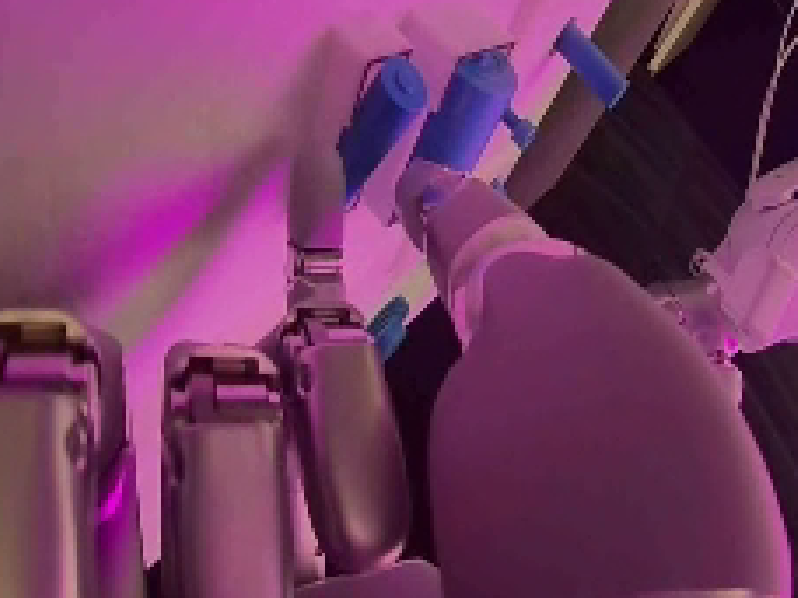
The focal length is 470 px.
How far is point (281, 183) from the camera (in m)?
0.14
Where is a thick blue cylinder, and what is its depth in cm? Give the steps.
Pixel: (393, 96)
Endpoints: (343, 170), (414, 71)
Apparent span = √((414 - 343)² + (170 - 71)²) = 122 px
Physical span ≈ 2.9 cm
Distance = focal length · physical span / apparent span = 470 · 2.9 / 122 = 11.2 cm
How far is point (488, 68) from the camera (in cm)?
14.2
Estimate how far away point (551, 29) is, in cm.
20.9
